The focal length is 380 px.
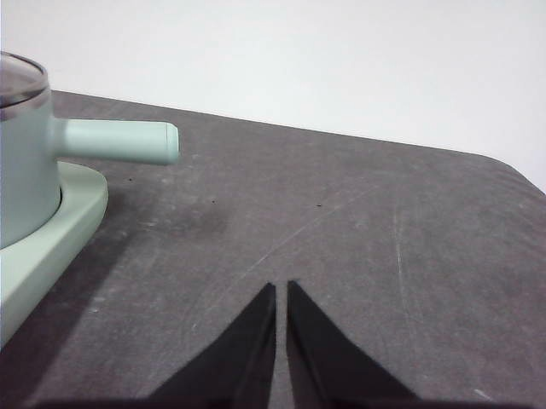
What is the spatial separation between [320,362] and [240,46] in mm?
659

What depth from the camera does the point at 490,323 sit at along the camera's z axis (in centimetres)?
33.2

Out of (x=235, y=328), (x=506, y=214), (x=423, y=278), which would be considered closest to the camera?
(x=235, y=328)

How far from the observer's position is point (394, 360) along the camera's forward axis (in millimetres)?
280

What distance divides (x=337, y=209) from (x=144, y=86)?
44.0 centimetres

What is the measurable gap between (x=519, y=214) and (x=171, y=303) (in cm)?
48.4

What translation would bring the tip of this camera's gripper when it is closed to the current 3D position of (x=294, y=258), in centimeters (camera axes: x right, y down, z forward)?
(1.3, 2.4, 24.7)

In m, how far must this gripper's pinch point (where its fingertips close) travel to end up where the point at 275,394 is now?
0.150

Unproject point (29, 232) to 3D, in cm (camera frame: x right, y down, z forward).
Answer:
(-16.5, 1.9, 25.4)

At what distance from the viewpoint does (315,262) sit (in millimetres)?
369

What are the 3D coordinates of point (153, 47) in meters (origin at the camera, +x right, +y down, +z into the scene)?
(-0.216, -0.267, 0.660)

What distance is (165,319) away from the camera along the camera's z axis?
0.923 ft

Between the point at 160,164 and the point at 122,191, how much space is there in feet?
0.545

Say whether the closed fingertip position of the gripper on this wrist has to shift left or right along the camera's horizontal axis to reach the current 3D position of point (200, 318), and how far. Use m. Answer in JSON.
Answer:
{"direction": "left", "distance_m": 0.060}

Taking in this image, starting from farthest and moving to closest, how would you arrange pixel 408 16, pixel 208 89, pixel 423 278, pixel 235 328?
pixel 208 89, pixel 408 16, pixel 423 278, pixel 235 328

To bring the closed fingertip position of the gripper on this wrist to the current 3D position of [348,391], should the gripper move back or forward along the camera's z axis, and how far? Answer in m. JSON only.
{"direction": "back", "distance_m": 0.055}

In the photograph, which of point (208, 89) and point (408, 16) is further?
point (208, 89)

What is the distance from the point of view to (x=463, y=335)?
0.314 m

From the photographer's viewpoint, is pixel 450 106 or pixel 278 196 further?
pixel 450 106

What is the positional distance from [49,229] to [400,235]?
0.342 meters

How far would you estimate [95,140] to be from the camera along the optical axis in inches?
10.46

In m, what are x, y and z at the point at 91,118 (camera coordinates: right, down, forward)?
(-0.292, -0.133, 0.602)

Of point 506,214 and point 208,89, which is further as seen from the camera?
point 208,89

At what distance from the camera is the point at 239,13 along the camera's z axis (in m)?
0.634

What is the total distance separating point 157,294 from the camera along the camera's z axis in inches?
11.87

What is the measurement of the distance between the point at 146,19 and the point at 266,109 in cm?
24.6

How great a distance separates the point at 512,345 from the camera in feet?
1.027
